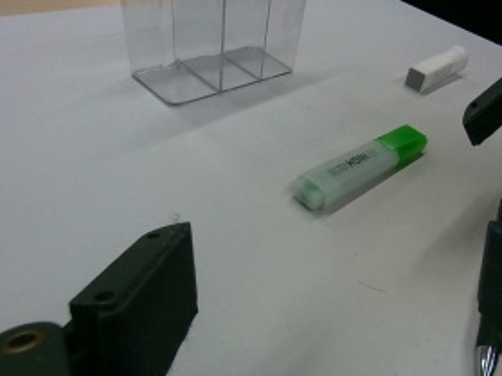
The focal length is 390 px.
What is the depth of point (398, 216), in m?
0.239
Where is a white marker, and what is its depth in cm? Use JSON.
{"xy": [427, 72], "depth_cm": 35.7}
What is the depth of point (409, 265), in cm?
21.3
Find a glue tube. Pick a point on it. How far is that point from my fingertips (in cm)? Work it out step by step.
Where the fingertips would meet: at (340, 242), depth ≈ 11.4 cm
Glue tube: at (328, 184), depth ≈ 22.6 cm
Forward = object depth − fingertip depth = 22.6 − 11.4 = 11.2 cm
Right of the fingertips ≈ 0.2 cm
Down from the fingertips ≈ -2.6 cm
Straight-line distance = √(forward² + right² + down²) = √(11.2² + 0.2² + (-2.6)²) = 11.5 cm
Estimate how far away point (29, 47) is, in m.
0.301
